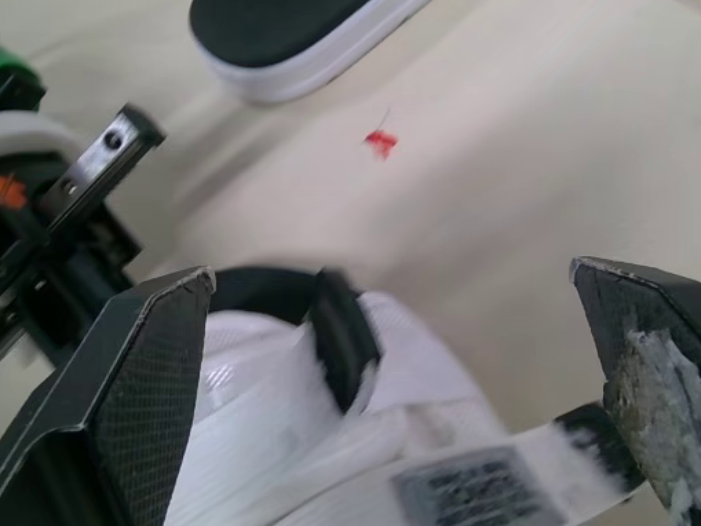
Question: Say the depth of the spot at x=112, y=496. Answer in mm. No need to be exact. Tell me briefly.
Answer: 62 mm or so.

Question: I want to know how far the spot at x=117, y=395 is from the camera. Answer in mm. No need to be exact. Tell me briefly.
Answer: 64 mm, roughly.

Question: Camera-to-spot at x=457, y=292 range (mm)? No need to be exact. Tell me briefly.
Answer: Depth: 190 mm.

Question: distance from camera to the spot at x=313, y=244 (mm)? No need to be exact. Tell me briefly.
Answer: It's about 215 mm away.

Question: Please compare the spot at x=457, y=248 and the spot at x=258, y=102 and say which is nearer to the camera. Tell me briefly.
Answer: The spot at x=457, y=248 is nearer the lens.

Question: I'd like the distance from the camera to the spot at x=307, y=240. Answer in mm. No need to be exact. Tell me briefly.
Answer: 217 mm from the camera.

